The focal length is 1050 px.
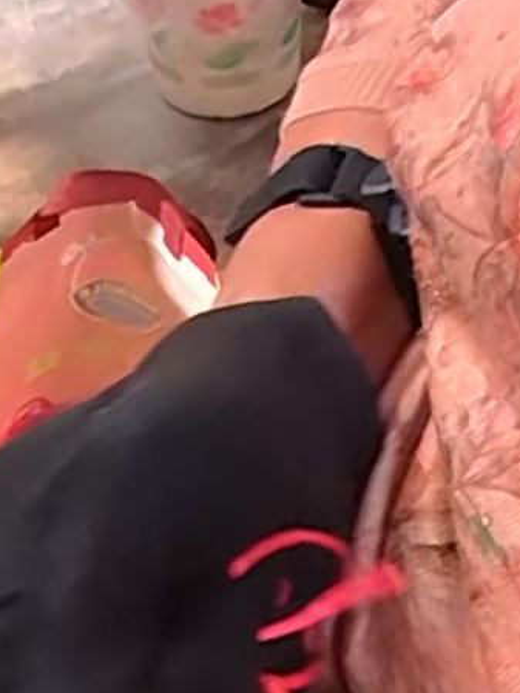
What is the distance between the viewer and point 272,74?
3.610ft

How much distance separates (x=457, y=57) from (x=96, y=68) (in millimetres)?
1001

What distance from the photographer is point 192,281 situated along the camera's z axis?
2.394 feet

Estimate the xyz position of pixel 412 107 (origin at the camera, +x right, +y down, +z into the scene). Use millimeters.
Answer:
(38, -60, 259)

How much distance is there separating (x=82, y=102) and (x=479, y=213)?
1012 mm

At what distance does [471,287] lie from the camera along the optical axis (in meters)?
0.234

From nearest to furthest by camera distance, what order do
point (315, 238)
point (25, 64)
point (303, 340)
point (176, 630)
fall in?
point (176, 630), point (303, 340), point (315, 238), point (25, 64)

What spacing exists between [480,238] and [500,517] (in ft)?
0.202

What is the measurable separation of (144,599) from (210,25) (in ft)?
2.872

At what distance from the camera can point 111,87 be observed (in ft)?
3.886

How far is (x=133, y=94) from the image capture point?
1174mm

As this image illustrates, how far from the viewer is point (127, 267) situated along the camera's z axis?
2.602 ft

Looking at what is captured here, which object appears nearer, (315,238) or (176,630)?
(176,630)

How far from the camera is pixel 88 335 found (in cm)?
85.2

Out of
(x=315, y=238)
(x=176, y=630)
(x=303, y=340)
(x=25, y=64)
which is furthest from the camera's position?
(x=25, y=64)

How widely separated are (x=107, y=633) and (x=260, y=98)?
0.973 meters

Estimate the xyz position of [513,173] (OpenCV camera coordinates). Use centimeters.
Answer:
(5.3, -3.6, 21.8)

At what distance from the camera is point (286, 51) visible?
1087mm

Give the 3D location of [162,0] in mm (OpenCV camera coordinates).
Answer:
(-91, -323, 956)

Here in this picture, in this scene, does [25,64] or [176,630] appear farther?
[25,64]

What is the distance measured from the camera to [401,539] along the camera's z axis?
26.0cm

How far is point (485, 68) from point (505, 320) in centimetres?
6.4
